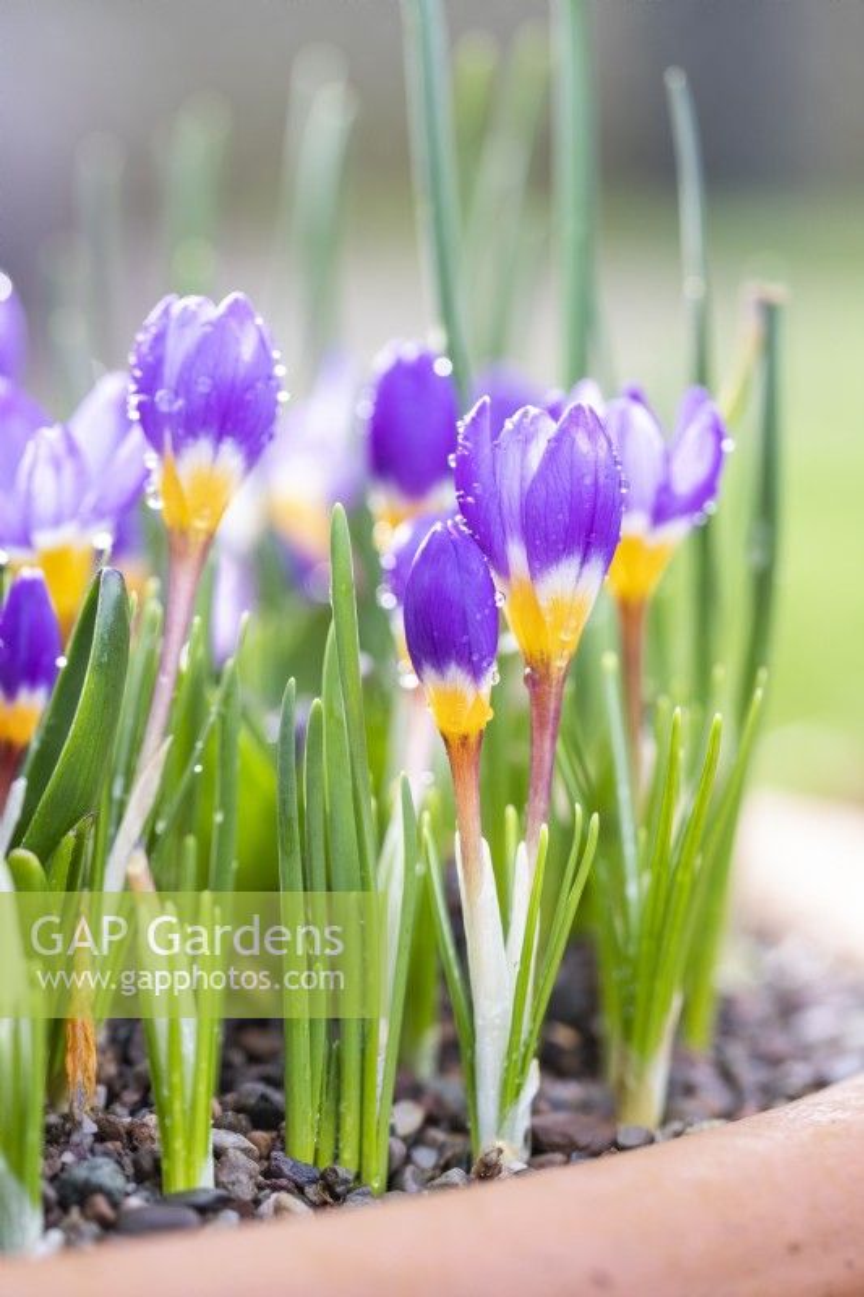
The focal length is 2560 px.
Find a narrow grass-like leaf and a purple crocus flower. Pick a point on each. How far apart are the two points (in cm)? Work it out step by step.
Narrow grass-like leaf: pixel (701, 351), depth ≈ 38.7 cm
Purple crocus flower: pixel (543, 519), depth ≈ 30.9 cm
Offset across the image ≈ 4.0 cm
Depth offset = 38.7 - 30.9 = 7.8 cm
Straight-line distance = sqrt(offset across the image^2 + depth offset^2) = sqrt(4.0^2 + 7.8^2) = 8.8 cm
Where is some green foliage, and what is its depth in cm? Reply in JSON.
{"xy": [346, 864], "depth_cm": 32.0}
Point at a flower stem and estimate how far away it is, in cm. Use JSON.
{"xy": [482, 942], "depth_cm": 31.8}
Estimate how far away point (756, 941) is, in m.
0.48
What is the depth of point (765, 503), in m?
0.40
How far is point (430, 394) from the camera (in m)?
0.37
